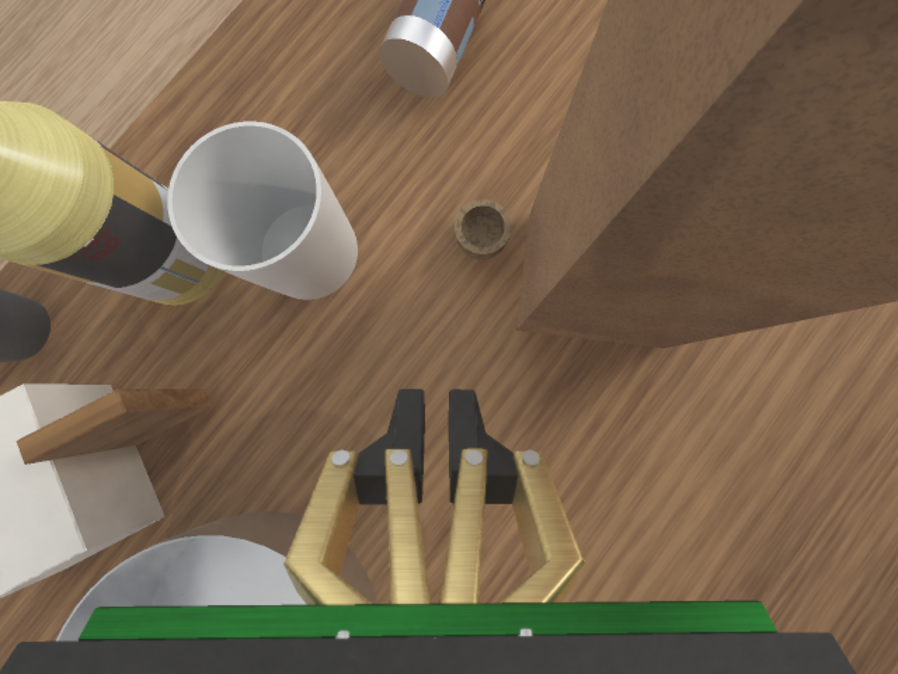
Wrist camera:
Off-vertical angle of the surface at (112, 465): 0 deg
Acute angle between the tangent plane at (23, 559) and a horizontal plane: 0 deg
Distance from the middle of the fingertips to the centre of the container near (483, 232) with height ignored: 10.3 cm
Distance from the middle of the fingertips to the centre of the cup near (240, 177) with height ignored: 12.8 cm
